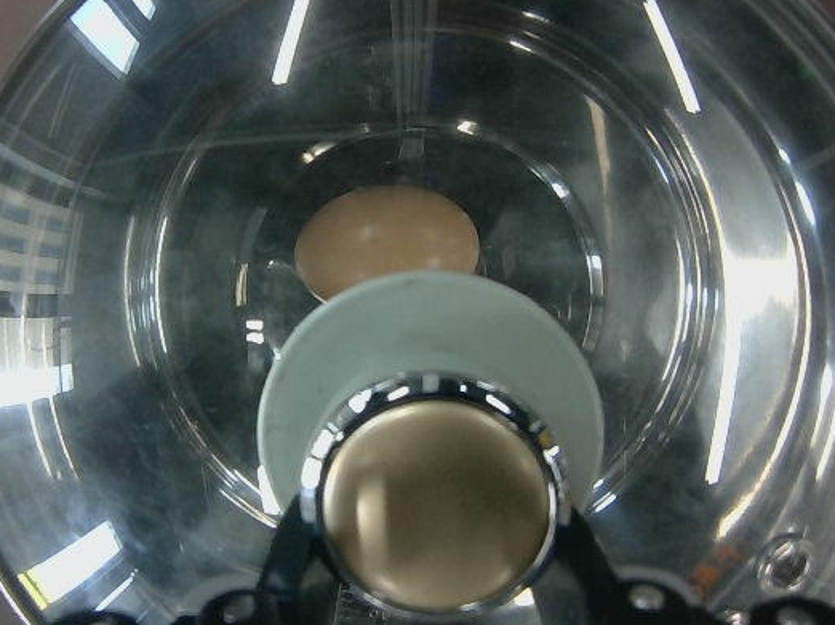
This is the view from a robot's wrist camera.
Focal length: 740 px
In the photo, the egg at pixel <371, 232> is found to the left of the gripper.
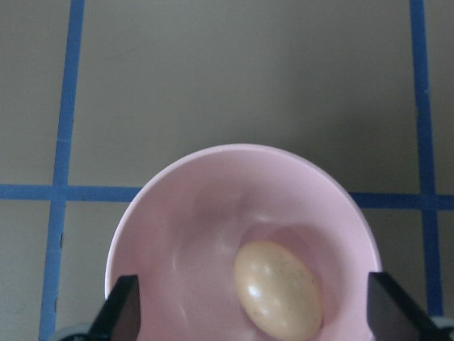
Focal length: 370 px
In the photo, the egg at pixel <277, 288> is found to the right of the gripper.
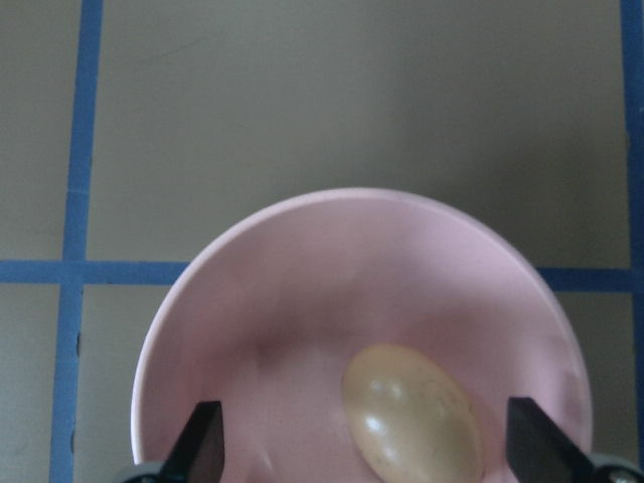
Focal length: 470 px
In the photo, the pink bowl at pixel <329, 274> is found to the left of the gripper.
